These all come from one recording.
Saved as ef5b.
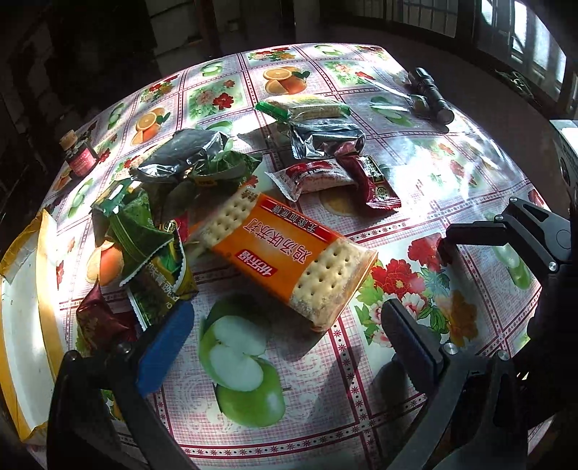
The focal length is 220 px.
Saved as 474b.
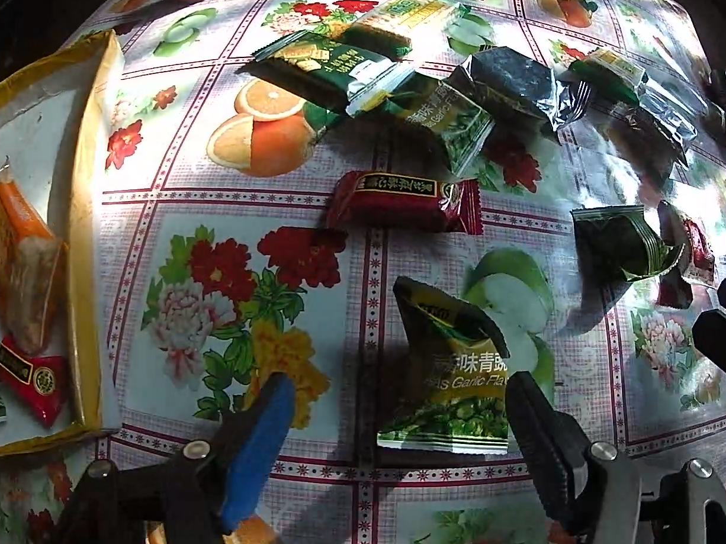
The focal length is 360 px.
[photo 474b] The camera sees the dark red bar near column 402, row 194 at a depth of 16 centimetres.
